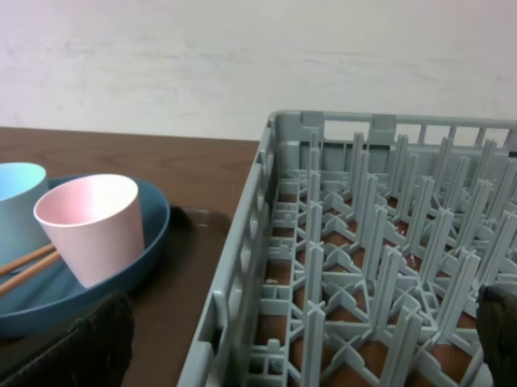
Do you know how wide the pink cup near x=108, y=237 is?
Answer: 2.8 in
